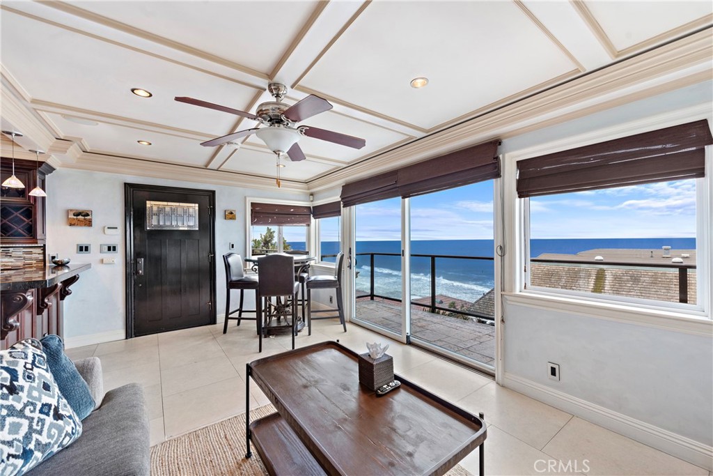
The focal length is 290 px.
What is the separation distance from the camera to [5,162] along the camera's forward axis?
9.98ft

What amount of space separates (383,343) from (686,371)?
8.59ft

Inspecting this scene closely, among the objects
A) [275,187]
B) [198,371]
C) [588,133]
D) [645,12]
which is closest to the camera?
[645,12]

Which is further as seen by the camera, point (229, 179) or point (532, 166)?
point (229, 179)

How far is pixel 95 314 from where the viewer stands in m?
3.76

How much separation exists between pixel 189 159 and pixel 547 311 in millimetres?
4373

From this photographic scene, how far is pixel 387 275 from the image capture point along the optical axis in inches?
223

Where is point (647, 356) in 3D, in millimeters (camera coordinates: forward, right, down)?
(1887, 1895, 772)

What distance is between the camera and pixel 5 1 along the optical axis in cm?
129

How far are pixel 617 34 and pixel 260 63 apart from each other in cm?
198

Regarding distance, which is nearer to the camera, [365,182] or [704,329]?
[704,329]

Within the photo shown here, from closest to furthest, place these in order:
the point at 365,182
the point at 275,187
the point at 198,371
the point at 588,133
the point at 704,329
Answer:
the point at 704,329
the point at 588,133
the point at 198,371
the point at 365,182
the point at 275,187

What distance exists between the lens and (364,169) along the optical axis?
4082mm

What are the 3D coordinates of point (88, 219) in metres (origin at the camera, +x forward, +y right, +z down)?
(3.70, -3.43, -0.23)

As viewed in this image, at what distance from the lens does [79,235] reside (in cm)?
367

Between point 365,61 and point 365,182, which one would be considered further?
point 365,182

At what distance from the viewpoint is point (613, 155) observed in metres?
2.00

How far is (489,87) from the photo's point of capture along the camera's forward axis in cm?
207

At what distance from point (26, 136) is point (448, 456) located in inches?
157

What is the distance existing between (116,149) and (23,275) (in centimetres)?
169

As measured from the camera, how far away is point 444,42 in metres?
1.60

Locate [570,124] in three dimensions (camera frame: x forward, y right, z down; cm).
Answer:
(221, 164, -87)

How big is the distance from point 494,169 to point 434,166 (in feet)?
2.18
